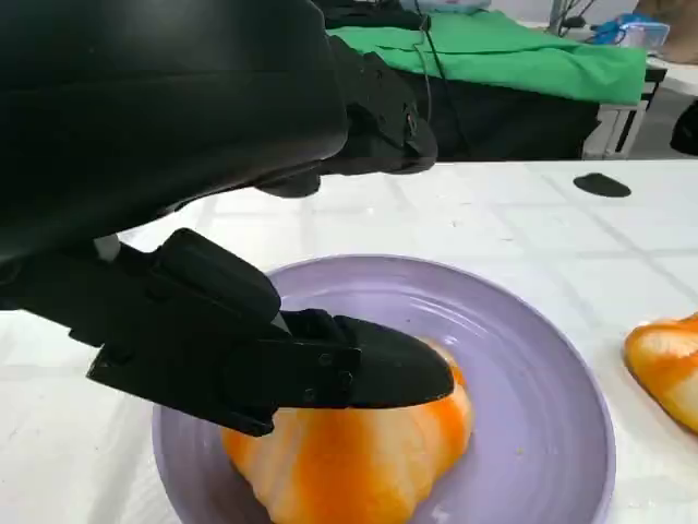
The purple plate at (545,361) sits 0.22 m from the camera.
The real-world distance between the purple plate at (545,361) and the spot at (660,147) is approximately 1.62 m.
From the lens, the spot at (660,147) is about 1.45 m away.
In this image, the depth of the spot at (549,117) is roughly 0.67 m.
